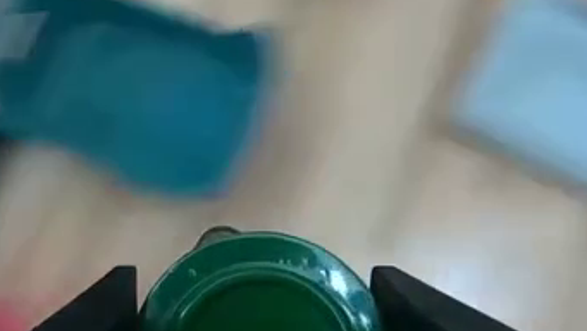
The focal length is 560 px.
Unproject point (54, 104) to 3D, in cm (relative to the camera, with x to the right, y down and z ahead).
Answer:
(-15.2, -3.9, 33.8)

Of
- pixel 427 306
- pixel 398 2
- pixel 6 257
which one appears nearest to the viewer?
pixel 427 306

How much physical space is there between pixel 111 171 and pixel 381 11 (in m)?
0.197

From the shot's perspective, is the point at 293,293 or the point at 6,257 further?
the point at 6,257

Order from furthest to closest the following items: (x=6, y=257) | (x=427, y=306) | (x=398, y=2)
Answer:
1. (x=398, y=2)
2. (x=6, y=257)
3. (x=427, y=306)

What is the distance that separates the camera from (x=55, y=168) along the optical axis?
33.7 cm

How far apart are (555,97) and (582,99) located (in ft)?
0.046

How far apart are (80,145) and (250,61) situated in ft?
0.383

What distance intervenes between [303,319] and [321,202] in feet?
0.812

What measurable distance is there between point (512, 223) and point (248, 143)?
0.157m

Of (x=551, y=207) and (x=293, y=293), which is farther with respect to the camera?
(x=551, y=207)

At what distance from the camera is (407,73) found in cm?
35.7

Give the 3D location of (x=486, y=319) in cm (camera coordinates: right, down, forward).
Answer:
(2.8, 2.3, 8.5)

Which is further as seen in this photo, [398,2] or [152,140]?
[398,2]

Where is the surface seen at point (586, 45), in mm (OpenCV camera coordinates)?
(155, -64, 330)

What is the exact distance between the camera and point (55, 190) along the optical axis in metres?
0.334

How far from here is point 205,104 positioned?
346mm

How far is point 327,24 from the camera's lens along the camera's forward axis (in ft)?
1.192

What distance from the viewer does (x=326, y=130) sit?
347 mm

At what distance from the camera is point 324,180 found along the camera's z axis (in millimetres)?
340

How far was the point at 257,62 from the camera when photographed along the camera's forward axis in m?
0.324

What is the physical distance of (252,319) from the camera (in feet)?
0.291

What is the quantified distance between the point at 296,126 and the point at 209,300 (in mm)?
263
